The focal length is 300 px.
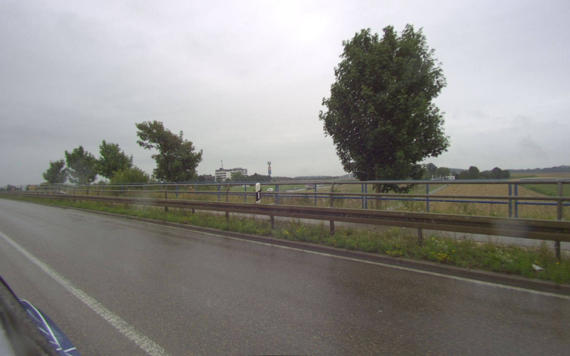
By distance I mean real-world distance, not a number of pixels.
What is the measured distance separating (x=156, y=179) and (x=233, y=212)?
17.9 metres

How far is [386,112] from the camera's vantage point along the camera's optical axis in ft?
35.9

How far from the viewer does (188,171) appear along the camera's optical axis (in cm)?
2441

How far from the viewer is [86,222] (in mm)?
11353

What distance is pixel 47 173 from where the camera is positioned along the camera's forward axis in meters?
54.5

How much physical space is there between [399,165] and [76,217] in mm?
13761

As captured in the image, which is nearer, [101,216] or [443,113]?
[443,113]

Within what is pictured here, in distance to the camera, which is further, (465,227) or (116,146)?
(116,146)

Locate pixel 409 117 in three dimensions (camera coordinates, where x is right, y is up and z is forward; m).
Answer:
(4.63, 2.08, 10.62)

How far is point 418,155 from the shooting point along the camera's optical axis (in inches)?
445

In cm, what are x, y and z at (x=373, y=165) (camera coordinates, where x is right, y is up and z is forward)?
(398, 48, 1267)

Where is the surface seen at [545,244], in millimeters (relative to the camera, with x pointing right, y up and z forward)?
(4316, -1061, 4821)

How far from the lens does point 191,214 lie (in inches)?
448

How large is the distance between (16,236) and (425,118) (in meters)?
13.2

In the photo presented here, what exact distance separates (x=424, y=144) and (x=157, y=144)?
1910 centimetres

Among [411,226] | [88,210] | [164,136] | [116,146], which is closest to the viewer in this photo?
[411,226]

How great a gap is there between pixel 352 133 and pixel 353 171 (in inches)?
67.6

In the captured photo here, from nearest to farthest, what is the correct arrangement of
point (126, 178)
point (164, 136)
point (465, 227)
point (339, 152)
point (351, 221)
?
point (465, 227)
point (351, 221)
point (339, 152)
point (164, 136)
point (126, 178)

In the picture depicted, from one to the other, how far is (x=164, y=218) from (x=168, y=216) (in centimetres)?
15

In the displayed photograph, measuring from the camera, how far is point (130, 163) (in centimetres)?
3364

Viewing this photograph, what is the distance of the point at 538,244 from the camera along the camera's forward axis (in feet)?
16.0

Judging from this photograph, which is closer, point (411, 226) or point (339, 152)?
point (411, 226)

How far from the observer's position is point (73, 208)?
17.8 meters
